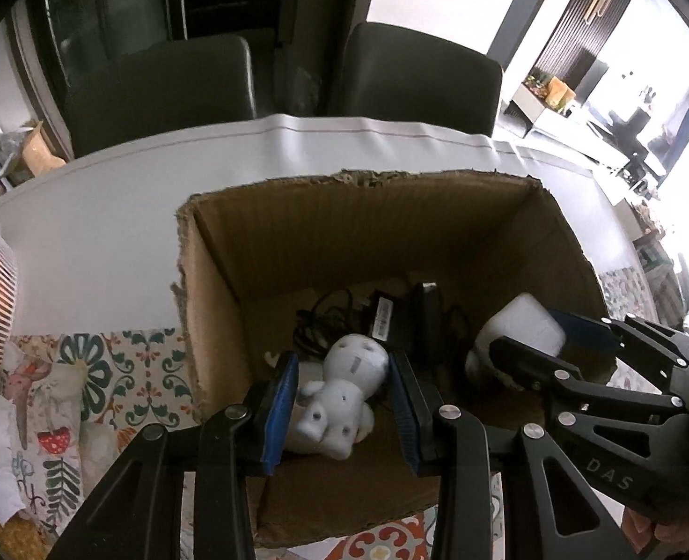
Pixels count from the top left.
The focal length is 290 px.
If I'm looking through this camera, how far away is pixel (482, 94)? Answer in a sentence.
The depth of pixel (482, 94) is 505 millimeters.

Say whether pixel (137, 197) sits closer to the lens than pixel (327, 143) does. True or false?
True.

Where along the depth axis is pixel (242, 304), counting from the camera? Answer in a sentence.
In this image, the depth of pixel (242, 304) is roughly 234 millimeters.

